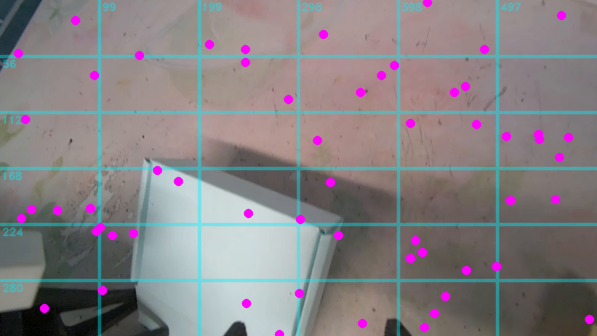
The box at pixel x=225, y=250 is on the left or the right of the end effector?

left

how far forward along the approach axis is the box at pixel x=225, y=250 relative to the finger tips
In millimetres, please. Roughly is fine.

82

